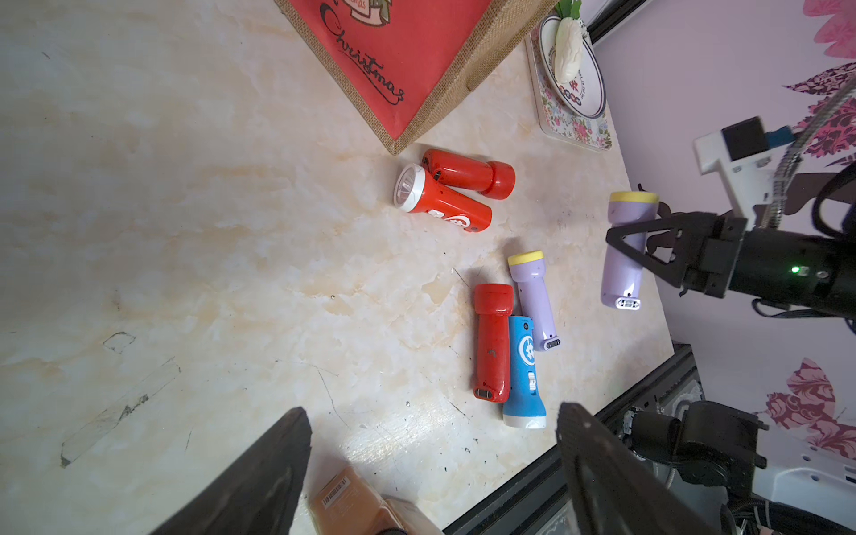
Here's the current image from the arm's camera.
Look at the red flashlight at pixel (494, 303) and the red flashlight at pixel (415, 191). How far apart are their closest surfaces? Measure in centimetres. 6.1
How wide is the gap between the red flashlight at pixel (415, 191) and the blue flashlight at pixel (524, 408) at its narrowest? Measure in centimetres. 10.5
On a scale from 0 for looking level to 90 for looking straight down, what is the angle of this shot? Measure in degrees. 57
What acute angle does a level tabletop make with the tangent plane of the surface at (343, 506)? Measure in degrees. 90
